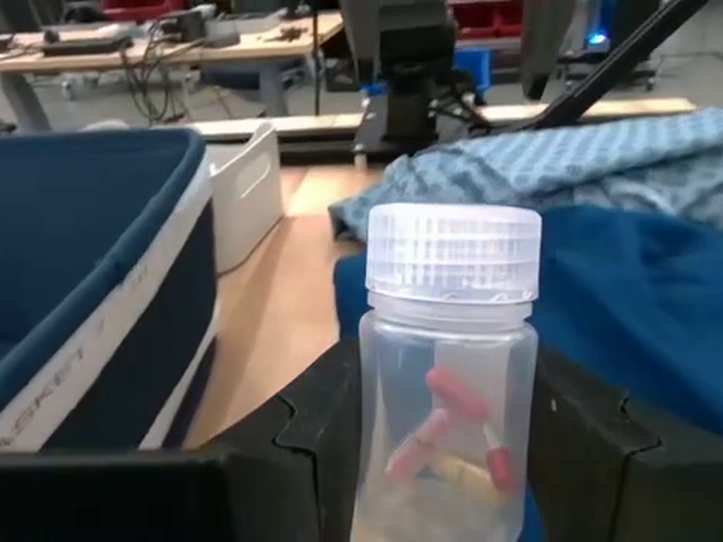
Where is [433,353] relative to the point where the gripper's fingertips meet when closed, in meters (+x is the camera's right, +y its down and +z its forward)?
(-0.005, -0.006, -0.024)

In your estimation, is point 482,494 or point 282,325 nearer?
point 482,494

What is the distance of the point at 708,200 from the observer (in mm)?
320

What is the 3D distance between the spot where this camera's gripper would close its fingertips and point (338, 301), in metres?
0.11

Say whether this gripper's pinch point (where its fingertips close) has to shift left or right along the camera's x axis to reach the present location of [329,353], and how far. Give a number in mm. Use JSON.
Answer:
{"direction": "left", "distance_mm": 24}

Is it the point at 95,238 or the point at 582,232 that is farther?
the point at 95,238

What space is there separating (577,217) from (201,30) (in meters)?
1.92

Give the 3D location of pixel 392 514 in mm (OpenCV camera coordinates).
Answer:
(6, 46, 90)

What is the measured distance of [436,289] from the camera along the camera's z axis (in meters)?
0.08

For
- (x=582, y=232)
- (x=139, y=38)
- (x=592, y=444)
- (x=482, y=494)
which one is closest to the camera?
(x=592, y=444)

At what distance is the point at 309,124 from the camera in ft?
2.04

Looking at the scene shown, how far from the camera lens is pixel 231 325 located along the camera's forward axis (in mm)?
334

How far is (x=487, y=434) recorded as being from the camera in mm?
85

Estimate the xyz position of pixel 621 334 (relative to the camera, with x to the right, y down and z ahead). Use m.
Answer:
(0.082, 0.020, 0.148)

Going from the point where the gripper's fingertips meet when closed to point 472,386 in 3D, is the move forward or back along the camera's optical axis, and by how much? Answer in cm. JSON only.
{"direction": "back", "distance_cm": 2.4}

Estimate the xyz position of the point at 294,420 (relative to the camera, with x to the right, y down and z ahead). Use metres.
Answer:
(-0.009, 0.020, 0.067)

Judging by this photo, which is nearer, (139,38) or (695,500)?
(695,500)

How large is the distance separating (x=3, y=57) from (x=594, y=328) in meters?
2.31

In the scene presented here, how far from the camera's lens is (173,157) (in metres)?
0.27

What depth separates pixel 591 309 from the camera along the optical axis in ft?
0.53

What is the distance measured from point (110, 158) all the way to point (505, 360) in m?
0.26

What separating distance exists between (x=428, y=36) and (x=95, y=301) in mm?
414

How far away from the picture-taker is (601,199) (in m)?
0.32

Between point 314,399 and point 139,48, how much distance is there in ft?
6.53

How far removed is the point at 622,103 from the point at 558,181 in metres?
0.37

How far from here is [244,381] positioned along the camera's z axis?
28.9 cm

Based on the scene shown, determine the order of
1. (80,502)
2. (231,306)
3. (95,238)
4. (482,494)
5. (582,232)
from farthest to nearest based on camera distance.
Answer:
(231,306), (95,238), (582,232), (482,494), (80,502)
